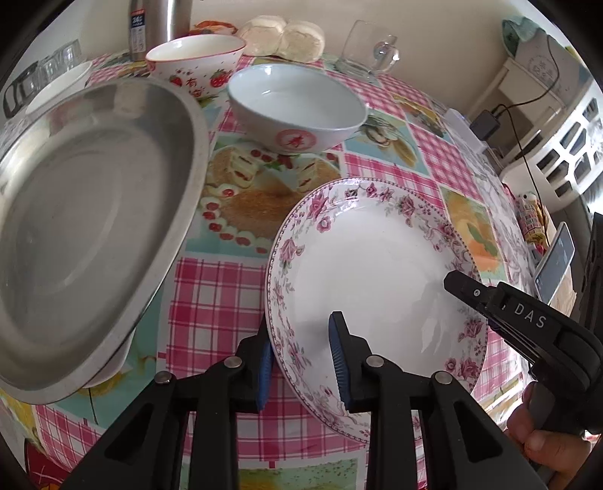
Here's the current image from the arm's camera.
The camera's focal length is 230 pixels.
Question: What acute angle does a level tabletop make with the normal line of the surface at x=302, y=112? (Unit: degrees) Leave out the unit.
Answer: 81

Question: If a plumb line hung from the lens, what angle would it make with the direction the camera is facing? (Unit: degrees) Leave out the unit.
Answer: 30

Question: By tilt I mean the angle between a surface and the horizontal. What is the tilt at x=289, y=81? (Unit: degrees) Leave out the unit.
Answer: 48

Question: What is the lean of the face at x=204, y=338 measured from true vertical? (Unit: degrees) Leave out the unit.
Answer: 90

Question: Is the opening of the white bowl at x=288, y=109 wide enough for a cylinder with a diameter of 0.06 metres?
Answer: Yes

